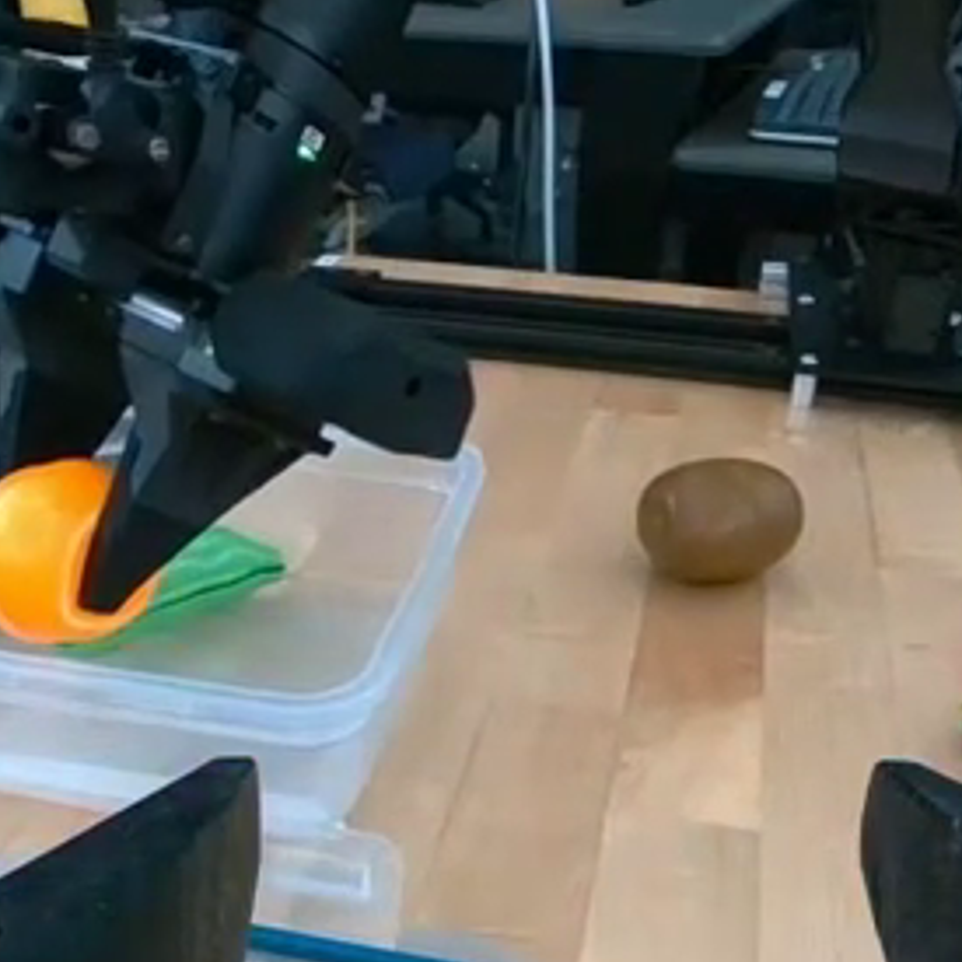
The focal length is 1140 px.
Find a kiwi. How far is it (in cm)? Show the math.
Pixel: (722, 519)
Opposite edges: (638, 522), (802, 522)
Span in pixels = 802 - 638 = 164 px
Actual span ≈ 6.4 cm
Distance = focal length × actual span / span in pixels = 1140 × 6.4 / 164 = 44.5 cm
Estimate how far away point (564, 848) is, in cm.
33.4
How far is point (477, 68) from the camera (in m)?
0.899
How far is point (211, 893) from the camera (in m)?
0.090
